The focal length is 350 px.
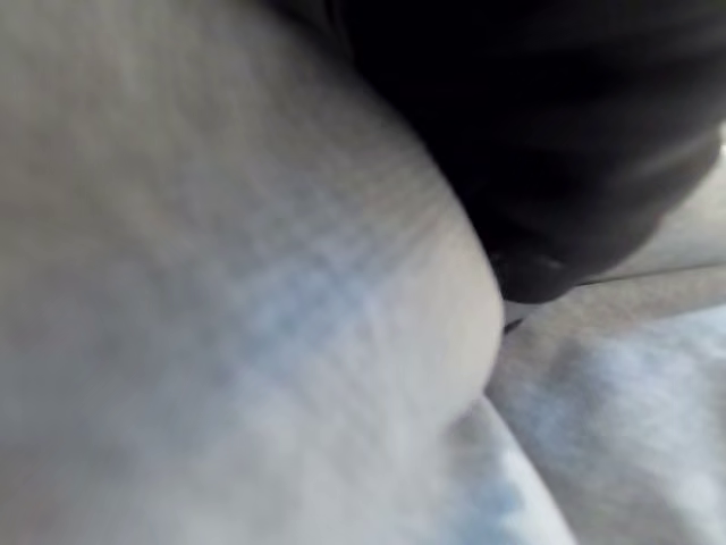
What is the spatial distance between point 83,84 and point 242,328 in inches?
1.83

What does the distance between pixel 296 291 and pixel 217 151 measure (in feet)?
0.102

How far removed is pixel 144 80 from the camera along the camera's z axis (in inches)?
2.55

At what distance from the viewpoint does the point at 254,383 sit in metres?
0.060

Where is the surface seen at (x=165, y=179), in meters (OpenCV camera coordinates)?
(-0.036, -0.020, 0.063)

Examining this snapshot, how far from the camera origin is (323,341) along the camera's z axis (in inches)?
2.89

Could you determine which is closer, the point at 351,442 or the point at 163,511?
the point at 163,511

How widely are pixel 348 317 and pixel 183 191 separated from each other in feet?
0.155

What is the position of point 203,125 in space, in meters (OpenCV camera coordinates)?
(-0.032, -0.032, 0.069)

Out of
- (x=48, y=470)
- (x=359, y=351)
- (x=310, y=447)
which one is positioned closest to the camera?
(x=48, y=470)

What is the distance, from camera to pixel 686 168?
0.087 meters

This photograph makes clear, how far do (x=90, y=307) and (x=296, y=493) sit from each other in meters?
0.046

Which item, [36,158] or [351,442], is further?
[351,442]

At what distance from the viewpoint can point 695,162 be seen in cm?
8.7

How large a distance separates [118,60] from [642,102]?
0.101 meters

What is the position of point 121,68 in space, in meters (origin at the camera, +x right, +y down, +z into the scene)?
(-0.044, -0.039, 0.062)

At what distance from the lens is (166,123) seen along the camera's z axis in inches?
2.58

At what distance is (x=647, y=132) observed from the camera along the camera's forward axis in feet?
0.251

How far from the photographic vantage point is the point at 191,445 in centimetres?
5.3

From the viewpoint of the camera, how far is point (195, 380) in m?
0.056

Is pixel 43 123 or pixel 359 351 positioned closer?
pixel 43 123

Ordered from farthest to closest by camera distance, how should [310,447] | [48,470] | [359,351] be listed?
[359,351] > [310,447] > [48,470]
